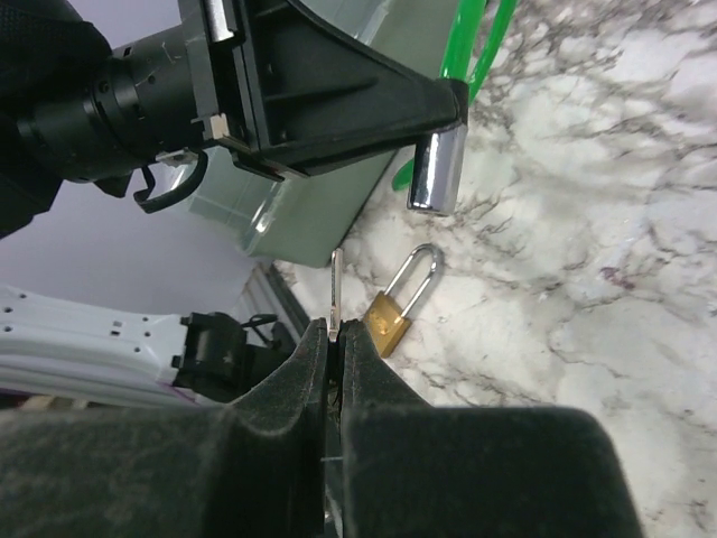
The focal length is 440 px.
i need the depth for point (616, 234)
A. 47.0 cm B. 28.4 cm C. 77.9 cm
B
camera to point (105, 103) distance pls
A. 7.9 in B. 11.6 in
A
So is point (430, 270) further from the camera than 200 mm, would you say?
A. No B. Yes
B
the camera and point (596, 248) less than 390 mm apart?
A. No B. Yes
B
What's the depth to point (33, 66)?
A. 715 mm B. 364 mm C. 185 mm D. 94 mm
C
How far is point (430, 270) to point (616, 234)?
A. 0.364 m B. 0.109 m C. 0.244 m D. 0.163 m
D
